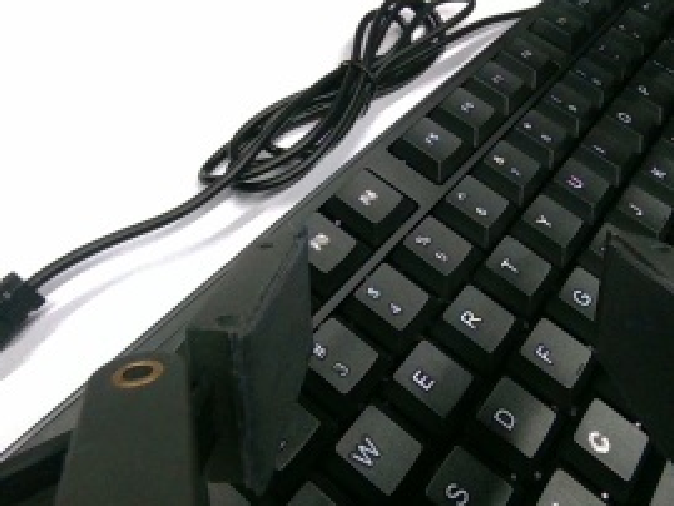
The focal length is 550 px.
* **measured distance the keyboard located at (580, 209) to the white table located at (66, 58):** 7.0 inches
* **the keyboard located at (580, 209) camera depth:** 5.8 inches
* **point (154, 194) distance from point (384, 66):** 3.5 inches
* **distant one of the white table located at (66, 58), point (547, 186):** the white table located at (66, 58)
* **measured depth of point (154, 194):** 6.7 inches
* **point (261, 28) distance from viewpoint:** 8.5 inches
